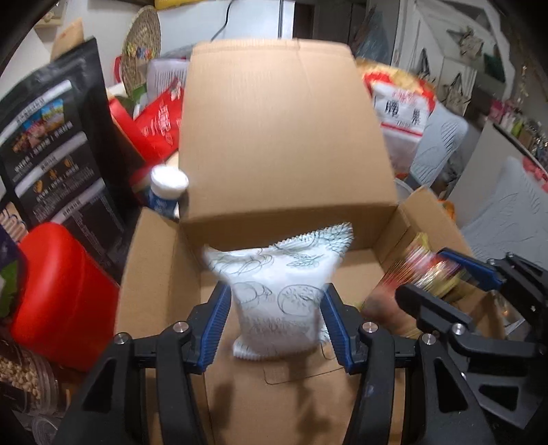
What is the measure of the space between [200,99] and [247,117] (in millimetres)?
58

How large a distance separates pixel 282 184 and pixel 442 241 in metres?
0.17

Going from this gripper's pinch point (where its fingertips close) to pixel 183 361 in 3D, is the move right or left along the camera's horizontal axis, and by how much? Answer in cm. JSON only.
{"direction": "left", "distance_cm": 3.2}

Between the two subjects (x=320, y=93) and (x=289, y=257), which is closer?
(x=289, y=257)

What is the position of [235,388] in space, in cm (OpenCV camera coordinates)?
(-3.6, 14.8, 15.6)

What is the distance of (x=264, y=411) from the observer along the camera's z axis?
5.61 inches

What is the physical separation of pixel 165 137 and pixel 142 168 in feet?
0.36

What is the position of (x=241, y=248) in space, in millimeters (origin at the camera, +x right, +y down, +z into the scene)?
(-32, 17, 216)

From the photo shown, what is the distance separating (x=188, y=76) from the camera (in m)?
0.18

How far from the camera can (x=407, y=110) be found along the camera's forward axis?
0.25m

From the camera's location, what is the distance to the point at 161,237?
149mm

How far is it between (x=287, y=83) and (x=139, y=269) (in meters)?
0.23

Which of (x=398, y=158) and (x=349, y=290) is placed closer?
(x=349, y=290)

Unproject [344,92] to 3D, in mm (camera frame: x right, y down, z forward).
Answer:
(87, -170, 205)

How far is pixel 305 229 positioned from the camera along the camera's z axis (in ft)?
0.70

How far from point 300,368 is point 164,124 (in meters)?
0.35

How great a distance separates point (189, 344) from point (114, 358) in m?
0.03

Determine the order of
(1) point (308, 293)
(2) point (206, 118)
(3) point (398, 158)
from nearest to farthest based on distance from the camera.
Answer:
1. (1) point (308, 293)
2. (2) point (206, 118)
3. (3) point (398, 158)

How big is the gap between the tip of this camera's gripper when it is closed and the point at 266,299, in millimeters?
28

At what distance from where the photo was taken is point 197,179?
6.96 inches

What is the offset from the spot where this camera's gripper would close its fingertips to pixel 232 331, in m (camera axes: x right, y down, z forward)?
(-0.041, 0.067, 0.064)

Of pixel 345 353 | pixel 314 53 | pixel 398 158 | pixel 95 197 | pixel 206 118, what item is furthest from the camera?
pixel 398 158

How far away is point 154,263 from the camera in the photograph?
133mm

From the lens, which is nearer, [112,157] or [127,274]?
[127,274]

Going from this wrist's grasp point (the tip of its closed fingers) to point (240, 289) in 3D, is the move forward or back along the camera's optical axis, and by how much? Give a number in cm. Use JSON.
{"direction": "back", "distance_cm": 3.0}

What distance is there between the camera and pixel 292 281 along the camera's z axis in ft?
0.33

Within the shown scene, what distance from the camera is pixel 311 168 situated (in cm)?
19.4
